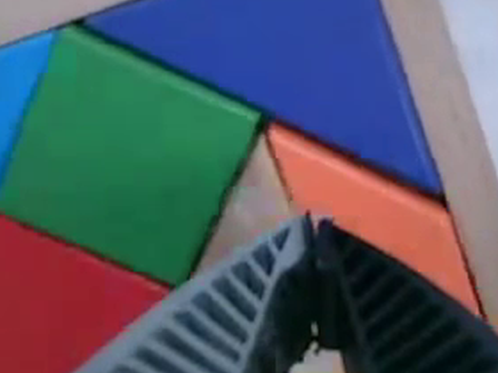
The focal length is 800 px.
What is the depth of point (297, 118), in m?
0.138
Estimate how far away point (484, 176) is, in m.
0.144
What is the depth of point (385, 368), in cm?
9.4
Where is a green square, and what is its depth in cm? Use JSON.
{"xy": [130, 153], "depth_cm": 13.9}
